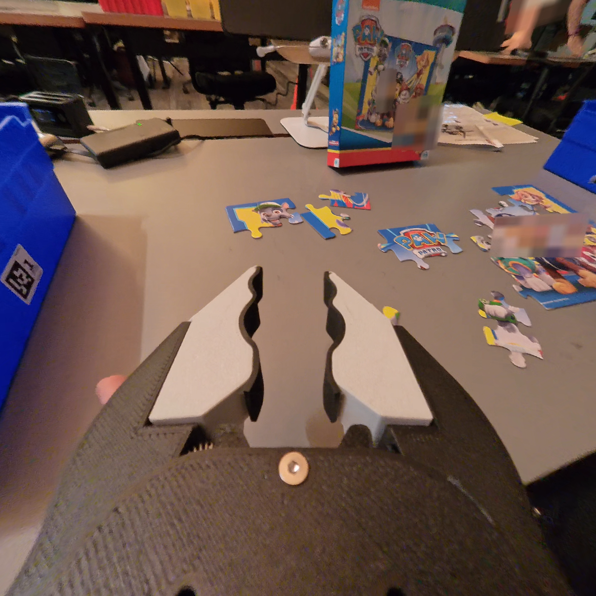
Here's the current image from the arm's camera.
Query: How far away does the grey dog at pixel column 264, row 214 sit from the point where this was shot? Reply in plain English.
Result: It's roughly 32.1 centimetres from the lens.
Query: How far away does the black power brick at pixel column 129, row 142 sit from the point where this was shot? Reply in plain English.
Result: It's roughly 37.1 centimetres from the lens.
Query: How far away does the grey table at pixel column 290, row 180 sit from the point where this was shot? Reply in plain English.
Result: It's roughly 38.5 centimetres from the lens.
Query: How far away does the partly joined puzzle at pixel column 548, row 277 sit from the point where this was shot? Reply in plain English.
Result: It's roughly 28.1 centimetres from the lens.
